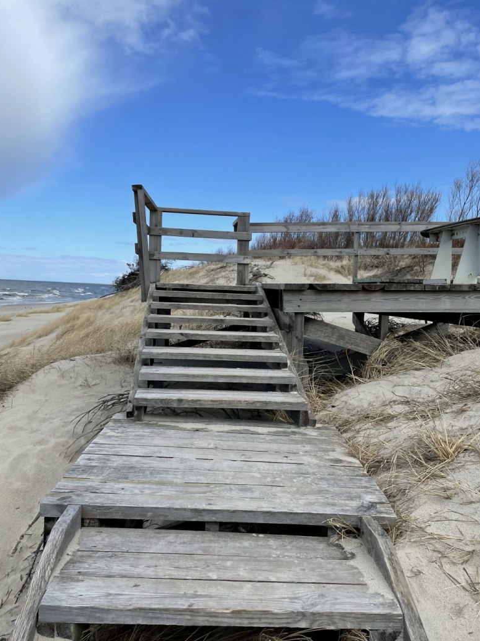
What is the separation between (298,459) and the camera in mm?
2986

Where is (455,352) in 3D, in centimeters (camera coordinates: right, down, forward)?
(267, 39, 549)

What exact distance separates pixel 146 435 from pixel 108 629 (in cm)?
145

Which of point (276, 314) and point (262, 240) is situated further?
point (262, 240)

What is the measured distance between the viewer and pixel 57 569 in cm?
194

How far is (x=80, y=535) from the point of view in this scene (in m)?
2.20

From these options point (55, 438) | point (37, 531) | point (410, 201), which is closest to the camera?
point (37, 531)

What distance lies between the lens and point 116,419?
371 centimetres

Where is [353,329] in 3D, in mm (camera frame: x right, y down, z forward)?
(2394, 176, 9313)

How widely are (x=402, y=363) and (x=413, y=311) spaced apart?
754 millimetres

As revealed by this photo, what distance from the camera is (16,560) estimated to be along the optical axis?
10.7 ft

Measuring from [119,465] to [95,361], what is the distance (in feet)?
15.2

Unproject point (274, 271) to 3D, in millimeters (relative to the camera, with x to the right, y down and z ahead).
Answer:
(1144, -1619, 14667)

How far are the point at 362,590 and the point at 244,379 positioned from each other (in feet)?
7.70

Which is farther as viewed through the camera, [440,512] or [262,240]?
[262,240]

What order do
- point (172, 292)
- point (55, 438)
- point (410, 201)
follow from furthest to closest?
point (410, 201), point (172, 292), point (55, 438)

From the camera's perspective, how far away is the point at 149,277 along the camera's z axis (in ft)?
21.5

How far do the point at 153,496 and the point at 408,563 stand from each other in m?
1.34

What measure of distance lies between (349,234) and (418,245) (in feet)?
10.1

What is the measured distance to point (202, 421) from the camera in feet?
12.3

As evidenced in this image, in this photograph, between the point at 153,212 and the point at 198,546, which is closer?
the point at 198,546

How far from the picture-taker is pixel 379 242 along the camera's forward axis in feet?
51.9

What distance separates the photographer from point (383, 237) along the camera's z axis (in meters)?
15.8
